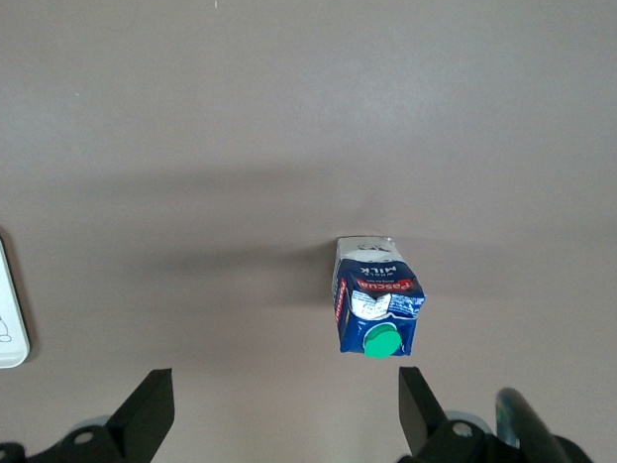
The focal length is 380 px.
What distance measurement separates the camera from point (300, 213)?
0.51 metres

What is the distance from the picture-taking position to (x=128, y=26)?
454 mm

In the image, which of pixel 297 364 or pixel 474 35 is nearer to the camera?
pixel 474 35

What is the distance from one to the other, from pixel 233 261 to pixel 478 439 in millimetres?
453

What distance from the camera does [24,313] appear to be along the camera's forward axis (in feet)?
1.82

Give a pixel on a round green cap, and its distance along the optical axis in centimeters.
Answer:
[382, 341], 33.2 centimeters

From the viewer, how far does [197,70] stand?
465mm

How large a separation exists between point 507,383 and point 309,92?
50.9cm

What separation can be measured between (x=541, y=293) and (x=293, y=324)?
352 mm

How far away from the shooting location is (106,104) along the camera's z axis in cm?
47.7

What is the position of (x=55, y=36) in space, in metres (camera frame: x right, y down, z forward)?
(-0.302, -0.233, 0.458)

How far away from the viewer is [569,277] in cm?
52.4

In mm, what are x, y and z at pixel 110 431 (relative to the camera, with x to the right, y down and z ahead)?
(-58, 59, 112)

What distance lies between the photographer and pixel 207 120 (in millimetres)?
480

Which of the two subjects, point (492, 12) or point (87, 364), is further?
point (87, 364)

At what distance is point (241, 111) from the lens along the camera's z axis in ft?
1.56

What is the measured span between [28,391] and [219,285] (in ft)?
1.17

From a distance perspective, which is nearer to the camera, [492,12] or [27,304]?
[492,12]
